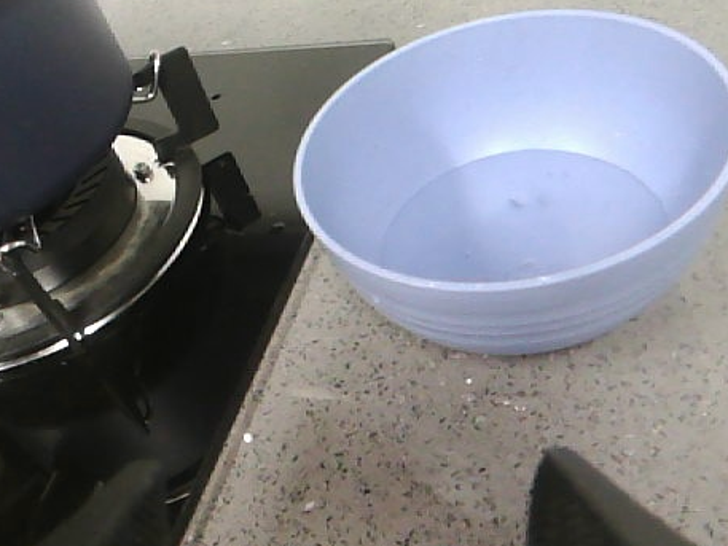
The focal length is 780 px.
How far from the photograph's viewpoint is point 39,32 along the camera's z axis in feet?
0.945

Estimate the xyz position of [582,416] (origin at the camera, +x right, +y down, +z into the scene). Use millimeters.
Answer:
(74, 49, 265)

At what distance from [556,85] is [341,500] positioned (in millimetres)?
183

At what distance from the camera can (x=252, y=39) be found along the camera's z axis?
513mm

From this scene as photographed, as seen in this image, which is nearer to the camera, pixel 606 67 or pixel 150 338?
pixel 606 67

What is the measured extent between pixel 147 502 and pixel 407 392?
196 mm

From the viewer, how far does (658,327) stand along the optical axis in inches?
11.13

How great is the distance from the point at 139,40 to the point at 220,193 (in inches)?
8.50

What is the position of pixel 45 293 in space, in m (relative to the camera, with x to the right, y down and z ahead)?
(-0.132, 0.009, 0.323)

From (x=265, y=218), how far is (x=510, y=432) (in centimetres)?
16.6

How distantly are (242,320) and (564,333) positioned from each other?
5.75 inches

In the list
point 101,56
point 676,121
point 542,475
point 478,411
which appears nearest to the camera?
point 542,475

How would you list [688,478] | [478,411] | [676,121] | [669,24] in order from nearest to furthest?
[688,478], [478,411], [676,121], [669,24]

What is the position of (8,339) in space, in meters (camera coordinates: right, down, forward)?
(-0.154, 0.029, 0.338)

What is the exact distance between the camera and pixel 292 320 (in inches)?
12.92

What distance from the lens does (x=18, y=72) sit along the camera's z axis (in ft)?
0.931

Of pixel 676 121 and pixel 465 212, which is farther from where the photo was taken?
pixel 465 212

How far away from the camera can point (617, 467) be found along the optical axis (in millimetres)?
249

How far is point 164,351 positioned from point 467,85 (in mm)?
167

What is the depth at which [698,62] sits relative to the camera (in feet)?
0.922

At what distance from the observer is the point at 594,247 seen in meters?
0.303

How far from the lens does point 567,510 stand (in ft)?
0.320

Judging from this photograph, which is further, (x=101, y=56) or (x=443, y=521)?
(x=101, y=56)
